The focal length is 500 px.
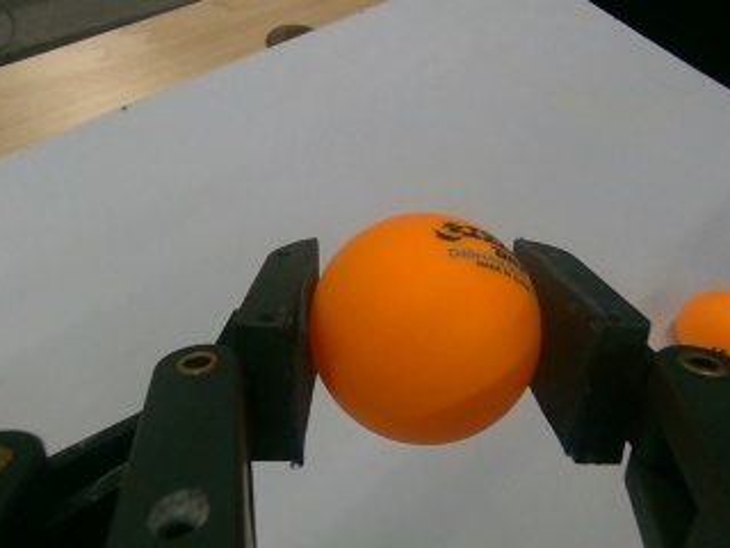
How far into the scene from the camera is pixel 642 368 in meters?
0.075

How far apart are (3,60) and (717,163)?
1563 millimetres

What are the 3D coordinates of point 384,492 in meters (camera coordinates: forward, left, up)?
(0.213, -0.008, -0.094)

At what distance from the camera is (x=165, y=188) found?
0.914 ft

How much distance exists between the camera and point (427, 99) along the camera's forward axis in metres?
0.348

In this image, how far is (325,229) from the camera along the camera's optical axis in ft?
0.916

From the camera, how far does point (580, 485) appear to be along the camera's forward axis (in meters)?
0.225

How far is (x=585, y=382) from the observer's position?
0.077m

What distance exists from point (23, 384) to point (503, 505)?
217mm

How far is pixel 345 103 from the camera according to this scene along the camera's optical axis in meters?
0.334

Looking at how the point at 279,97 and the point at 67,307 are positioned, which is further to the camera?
the point at 279,97

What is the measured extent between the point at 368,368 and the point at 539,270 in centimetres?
3.9

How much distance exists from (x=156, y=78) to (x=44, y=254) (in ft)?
0.549

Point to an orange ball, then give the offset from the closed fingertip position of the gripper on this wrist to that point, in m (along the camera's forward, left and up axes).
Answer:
(425, 327), offset (-0.032, 0.000, -0.007)

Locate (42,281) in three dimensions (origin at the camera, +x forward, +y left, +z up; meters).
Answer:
(0.242, 0.159, -0.004)

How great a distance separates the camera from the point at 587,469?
0.754ft

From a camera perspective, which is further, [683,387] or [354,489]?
[354,489]

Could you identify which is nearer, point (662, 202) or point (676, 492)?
point (676, 492)
